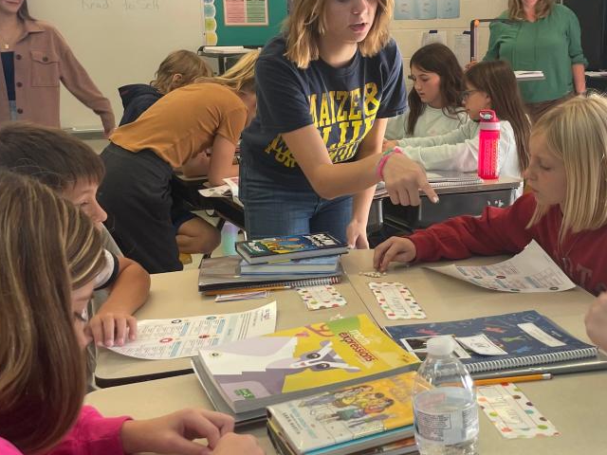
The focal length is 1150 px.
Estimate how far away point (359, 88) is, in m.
2.111
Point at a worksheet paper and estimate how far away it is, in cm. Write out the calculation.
Location: (197, 333)
Endpoints: (110, 350), (277, 317)
Apparent size = √((277 - 110)² + (350 - 317)²) = 170 px
Real size ≈ 23.4 cm
Depth = focal length × real size / apparent size = 1150 × 23.4 / 170 = 158.3 cm
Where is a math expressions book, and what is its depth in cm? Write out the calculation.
Location: (301, 362)
Endpoints: (202, 379), (410, 351)
Apparent size = √((410 - 202)² + (379 - 351)²) = 210 px
Real size ≈ 25.3 cm
Depth = focal length × real size / apparent size = 1150 × 25.3 / 210 = 138.5 cm
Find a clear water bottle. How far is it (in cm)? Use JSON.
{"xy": [448, 440], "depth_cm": 112.1}
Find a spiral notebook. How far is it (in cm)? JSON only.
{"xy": [503, 342], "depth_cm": 146.0}
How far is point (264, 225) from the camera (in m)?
2.168
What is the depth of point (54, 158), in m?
1.669
